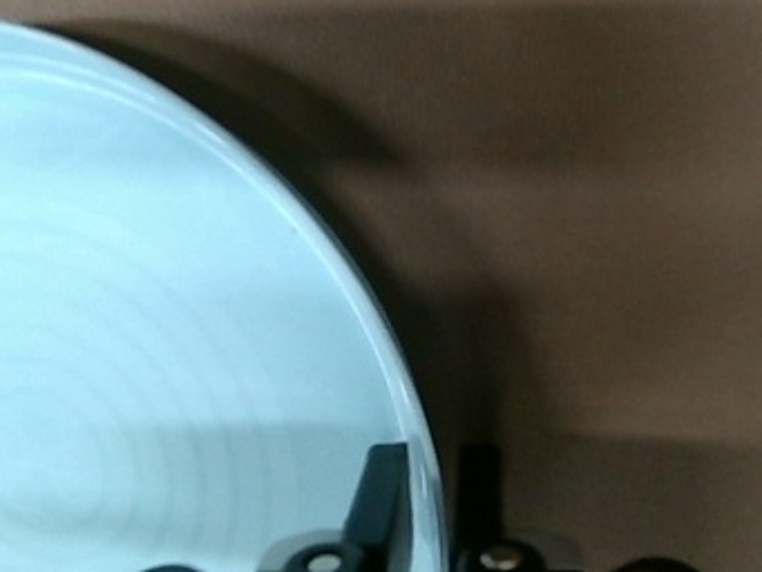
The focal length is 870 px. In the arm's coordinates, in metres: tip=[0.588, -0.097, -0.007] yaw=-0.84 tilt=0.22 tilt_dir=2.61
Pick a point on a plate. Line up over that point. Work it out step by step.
Plate: at (61, 354)
Where the gripper would land: (433, 494)
Offset right in the image: about -0.078 m
Offset up in the image: about 0.022 m
Image right, in the arm's axes = (cos(yaw), sin(yaw)) = (cos(-0.84), sin(-0.84)) = (0.667, -0.745)
Image up, in the arm's axes = (-sin(yaw), cos(yaw)) = (0.745, 0.667)
Move = offset right * image right + offset up * image up = -0.078 * (0.667, -0.745) + 0.022 * (0.745, 0.667) = (-0.036, 0.073) m
Target = tip + move = (0.588, -0.097) + (-0.036, 0.073) = (0.552, -0.024) m
Distance to move = sqrt((-0.036)^2 + 0.073^2) = 0.081 m
Lined up before moving (within 0.02 m)? 0.081 >= 0.02, so no
